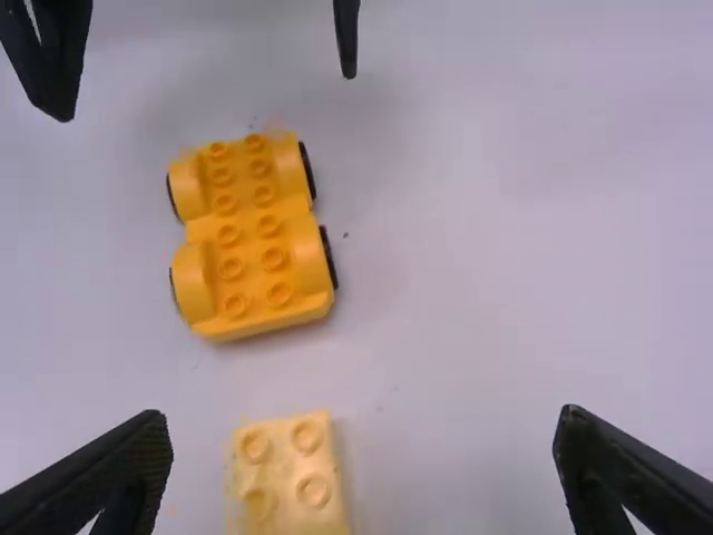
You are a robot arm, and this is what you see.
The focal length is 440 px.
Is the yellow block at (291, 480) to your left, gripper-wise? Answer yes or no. Yes.
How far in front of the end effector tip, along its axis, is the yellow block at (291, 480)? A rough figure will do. 2 cm.
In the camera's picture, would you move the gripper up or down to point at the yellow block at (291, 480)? Down.
